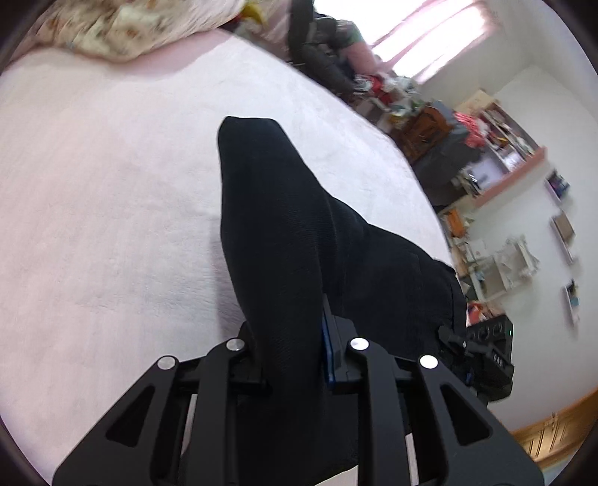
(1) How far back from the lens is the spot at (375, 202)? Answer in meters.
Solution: 0.492 m
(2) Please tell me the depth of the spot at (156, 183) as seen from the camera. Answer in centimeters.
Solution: 18.0 cm
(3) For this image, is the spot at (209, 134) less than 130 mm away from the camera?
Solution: no
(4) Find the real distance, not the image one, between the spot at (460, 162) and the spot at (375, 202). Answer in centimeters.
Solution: 165.6 cm
